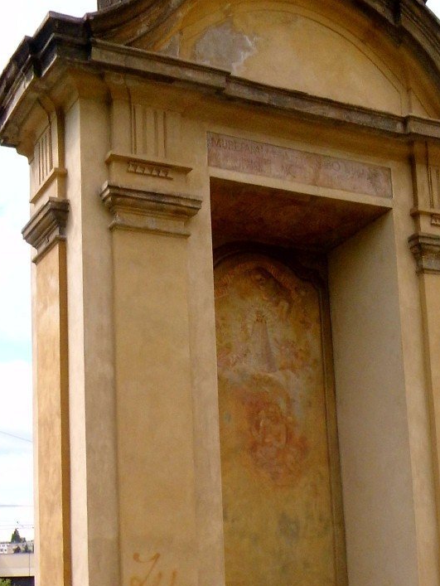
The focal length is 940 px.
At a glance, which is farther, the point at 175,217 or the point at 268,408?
the point at 268,408

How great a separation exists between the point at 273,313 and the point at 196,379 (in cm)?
195

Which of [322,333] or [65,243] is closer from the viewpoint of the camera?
[65,243]

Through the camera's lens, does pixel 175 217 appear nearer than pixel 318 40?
Yes

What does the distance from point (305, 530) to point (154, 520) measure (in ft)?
7.30

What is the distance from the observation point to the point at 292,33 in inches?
317

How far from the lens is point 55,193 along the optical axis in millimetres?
6962

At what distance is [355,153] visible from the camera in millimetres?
8029

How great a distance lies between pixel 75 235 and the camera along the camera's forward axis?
6.63 meters

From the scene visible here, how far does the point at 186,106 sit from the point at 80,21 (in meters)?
0.96

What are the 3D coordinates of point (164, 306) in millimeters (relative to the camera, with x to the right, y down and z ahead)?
(-387, 99, 6625)

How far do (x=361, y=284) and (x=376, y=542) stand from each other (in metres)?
2.26

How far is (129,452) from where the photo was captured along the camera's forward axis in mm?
6138

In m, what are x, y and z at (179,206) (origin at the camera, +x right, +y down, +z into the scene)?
(-0.29, -0.60, 6.83)

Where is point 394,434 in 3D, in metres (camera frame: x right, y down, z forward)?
(1.44, 1.16, 7.64)

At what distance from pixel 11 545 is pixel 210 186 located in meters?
65.8

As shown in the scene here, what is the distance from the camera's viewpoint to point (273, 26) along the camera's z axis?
7962mm

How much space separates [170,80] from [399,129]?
2.18m

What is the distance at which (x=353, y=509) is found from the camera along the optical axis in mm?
8011

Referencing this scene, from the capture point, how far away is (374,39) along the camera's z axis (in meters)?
8.35

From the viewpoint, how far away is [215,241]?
27.4 ft
